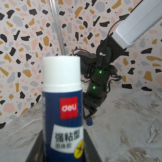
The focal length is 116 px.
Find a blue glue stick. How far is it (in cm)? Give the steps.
Location: (62, 105)
Edges: (43, 113), (82, 112)
Size in pixels = sqrt((82 - 43)**2 + (113 - 112)**2) = 39 px
True size ~ 2.2 cm
Depth = focal length * true size / size in pixels = 116 * 2.2 / 39 = 6.5 cm
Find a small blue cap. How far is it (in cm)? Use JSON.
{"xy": [89, 121], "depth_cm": 46.8}
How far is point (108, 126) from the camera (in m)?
0.447
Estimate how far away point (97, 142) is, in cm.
39.8
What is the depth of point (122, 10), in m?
0.613
